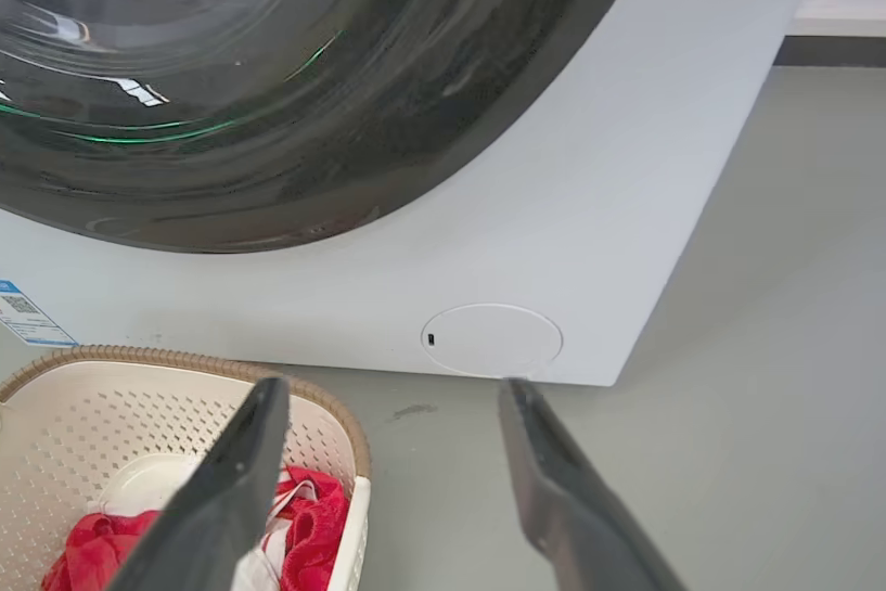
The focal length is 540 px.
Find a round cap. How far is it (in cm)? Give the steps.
Position in the image: (491, 341)
Edges: (419, 340), (563, 340)
Size in pixels = 563 - 419 = 144 px
True size ≈ 11.9 cm
Distance from the camera = focal length · true size / size in pixels = 540 · 11.9 / 144 = 44.6 cm
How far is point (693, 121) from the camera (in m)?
0.265
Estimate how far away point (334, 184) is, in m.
0.288
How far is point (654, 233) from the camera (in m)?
0.329
